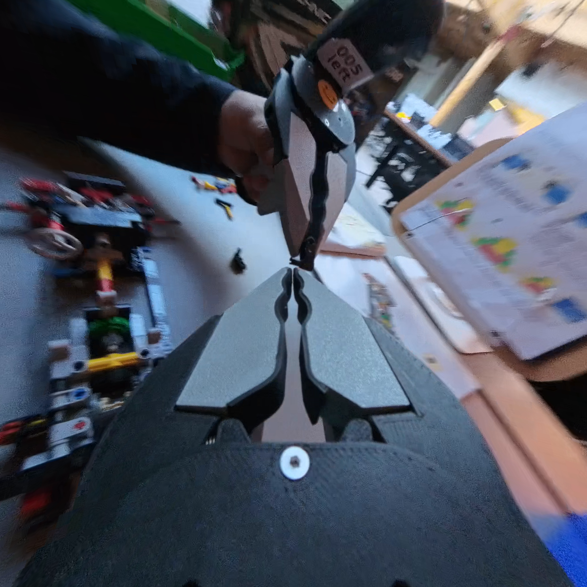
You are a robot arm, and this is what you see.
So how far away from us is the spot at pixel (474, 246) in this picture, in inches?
around 14.9 inches
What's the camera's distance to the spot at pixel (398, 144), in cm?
around 201.8 centimeters
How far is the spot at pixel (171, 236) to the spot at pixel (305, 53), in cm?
around 20.5 centimeters
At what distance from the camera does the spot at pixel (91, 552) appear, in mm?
around 39 millimeters
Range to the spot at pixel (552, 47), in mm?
around 4455 millimeters
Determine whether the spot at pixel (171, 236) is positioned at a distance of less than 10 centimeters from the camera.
no
